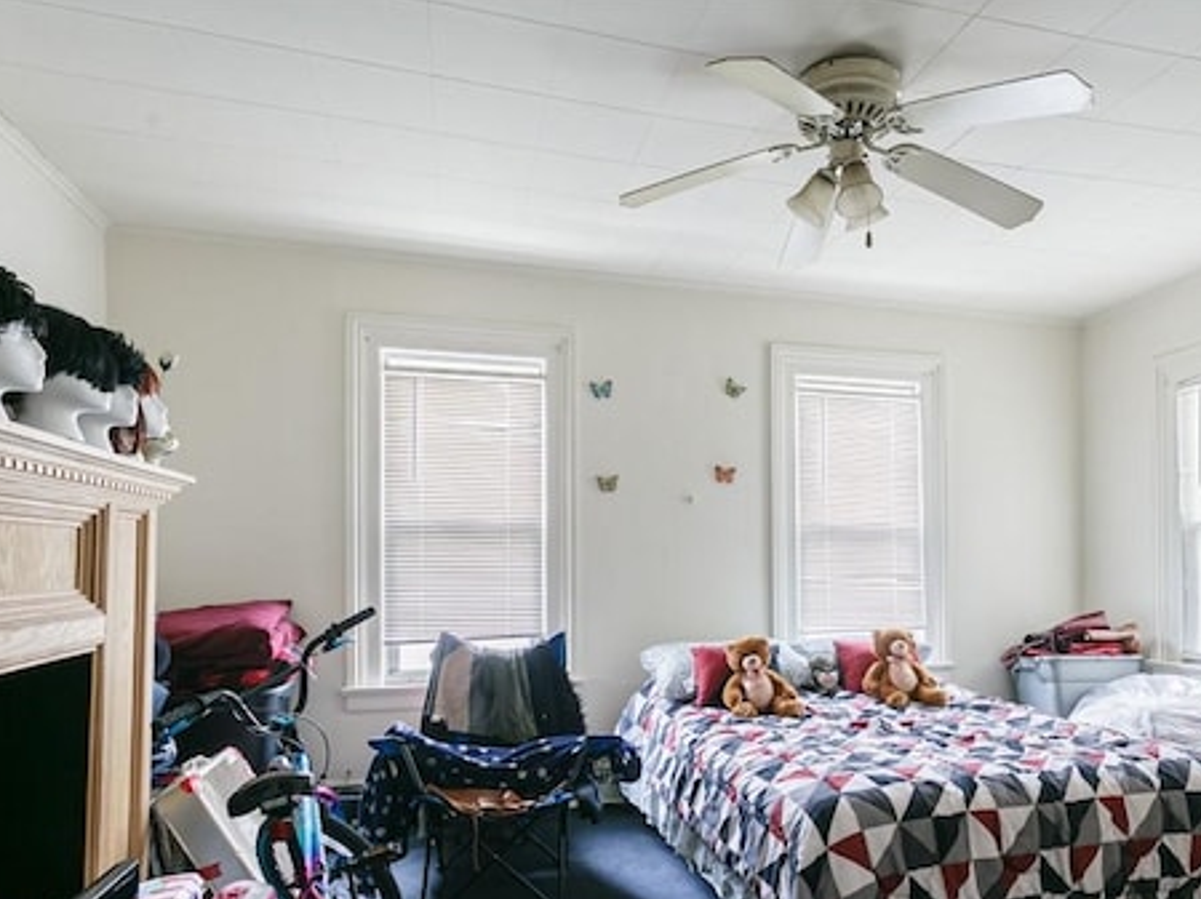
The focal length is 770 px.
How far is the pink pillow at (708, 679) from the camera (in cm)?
337.5
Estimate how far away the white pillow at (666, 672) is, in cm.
352.7
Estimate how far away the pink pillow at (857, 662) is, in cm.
366.1
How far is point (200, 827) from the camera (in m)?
1.990
